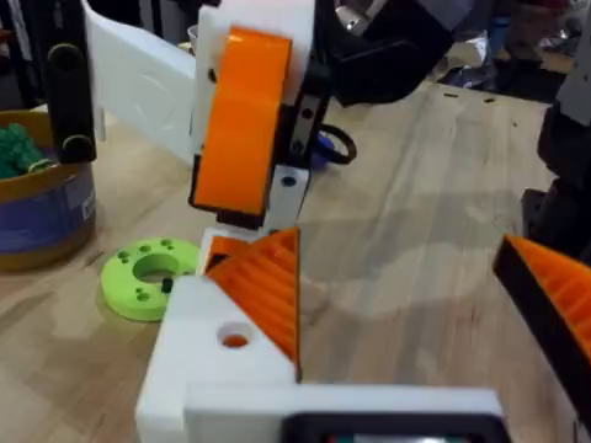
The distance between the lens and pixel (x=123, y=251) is 0.397 meters.
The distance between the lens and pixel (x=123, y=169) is 0.554 meters.
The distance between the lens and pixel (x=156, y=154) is 0.589 meters.
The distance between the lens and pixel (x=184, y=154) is 0.264 meters.
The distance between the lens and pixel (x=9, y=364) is 0.319 meters.
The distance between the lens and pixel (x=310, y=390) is 0.106 meters.
